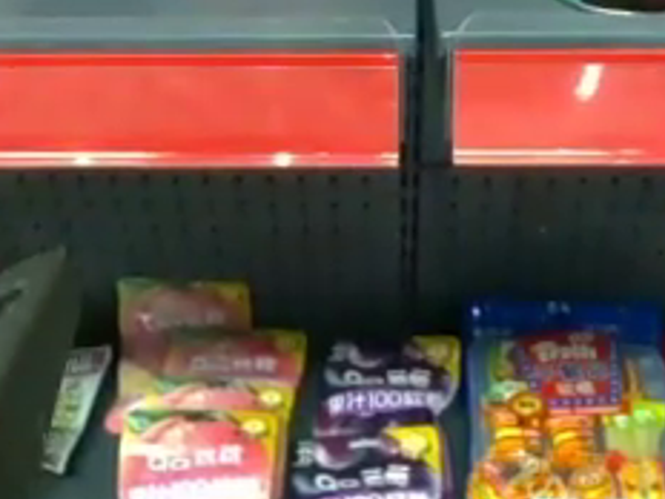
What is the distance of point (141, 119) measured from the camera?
1.112 feet

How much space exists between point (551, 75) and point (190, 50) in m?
0.125

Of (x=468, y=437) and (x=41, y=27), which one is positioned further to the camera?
(x=468, y=437)

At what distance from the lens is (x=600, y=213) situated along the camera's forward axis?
0.726m

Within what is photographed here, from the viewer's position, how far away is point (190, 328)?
0.791 m

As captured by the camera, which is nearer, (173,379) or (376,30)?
(376,30)

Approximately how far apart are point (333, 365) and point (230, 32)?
1.463ft

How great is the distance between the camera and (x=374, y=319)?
803mm

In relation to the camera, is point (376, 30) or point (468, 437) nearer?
point (376, 30)

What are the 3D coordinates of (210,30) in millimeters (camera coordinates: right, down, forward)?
(-42, -75, 337)

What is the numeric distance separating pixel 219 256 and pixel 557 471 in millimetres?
318

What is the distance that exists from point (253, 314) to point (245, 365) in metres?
0.073

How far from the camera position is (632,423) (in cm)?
66.9

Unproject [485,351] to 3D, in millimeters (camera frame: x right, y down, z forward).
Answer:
(121, 81, 721)

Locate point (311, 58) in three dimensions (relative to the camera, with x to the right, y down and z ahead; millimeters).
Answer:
(-7, -65, 330)

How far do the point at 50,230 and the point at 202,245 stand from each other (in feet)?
0.394

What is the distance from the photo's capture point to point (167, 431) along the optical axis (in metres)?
0.677

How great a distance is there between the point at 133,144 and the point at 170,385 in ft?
1.354

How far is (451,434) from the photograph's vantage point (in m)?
0.691

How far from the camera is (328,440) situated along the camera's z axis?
2.271ft

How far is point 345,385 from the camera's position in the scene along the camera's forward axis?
2.382ft
